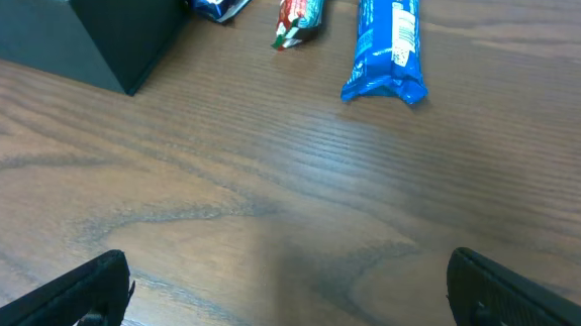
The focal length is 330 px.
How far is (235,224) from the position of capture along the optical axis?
19.0cm

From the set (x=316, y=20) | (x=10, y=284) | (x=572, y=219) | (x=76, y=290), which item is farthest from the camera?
(x=316, y=20)

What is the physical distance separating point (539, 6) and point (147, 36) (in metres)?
0.330

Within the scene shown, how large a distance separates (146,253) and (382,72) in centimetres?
17.8

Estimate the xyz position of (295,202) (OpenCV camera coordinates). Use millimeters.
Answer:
(3, 23, 197)

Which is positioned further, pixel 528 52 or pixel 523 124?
pixel 528 52

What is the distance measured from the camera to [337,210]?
0.195 meters

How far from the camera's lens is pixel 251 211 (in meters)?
0.194

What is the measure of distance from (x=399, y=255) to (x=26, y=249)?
20.9cm

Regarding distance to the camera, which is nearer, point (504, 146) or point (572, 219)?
point (572, 219)

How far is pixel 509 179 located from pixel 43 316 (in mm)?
236

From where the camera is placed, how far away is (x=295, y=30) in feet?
0.775

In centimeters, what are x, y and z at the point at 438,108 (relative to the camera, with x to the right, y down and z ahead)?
(10.4, -3.9, 23.2)

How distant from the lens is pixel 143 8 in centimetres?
21.2

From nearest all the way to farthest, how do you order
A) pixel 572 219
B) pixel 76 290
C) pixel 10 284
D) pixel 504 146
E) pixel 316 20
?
pixel 76 290, pixel 10 284, pixel 572 219, pixel 504 146, pixel 316 20

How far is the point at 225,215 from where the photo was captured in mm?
192

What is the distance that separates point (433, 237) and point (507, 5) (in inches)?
9.24

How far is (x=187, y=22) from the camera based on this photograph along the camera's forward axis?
269 mm

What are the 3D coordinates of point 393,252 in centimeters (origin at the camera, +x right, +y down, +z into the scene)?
(5.7, 5.0, 18.4)

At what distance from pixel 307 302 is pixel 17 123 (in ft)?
0.739

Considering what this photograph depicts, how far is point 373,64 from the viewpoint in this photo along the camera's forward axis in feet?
0.677

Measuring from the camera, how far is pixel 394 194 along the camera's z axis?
0.659ft

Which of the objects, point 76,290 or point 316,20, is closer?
point 76,290
